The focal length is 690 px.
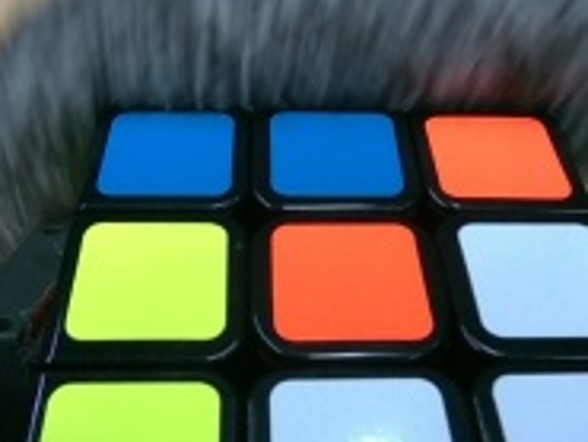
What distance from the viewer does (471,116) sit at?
0.098m

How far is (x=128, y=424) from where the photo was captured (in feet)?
0.211

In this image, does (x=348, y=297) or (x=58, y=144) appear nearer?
(x=348, y=297)

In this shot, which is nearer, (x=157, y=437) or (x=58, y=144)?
(x=157, y=437)

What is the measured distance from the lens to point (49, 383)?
0.221 feet

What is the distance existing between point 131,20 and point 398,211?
1.70 inches

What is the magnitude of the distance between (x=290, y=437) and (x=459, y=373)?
21 mm

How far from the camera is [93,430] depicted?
0.064 m

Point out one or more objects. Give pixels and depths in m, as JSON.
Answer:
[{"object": "scrambled puzzle cube", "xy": [344, 373], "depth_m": 0.069}]

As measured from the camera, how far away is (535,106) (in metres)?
0.101

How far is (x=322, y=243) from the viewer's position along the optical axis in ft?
0.265

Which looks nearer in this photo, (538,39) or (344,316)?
(344,316)

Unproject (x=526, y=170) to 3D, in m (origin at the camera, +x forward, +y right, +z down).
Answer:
(0.090, 0.030, -0.006)

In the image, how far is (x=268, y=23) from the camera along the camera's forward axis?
0.094 metres

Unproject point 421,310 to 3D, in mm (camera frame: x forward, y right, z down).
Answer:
(75, 14, 10)

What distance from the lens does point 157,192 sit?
8.5 centimetres
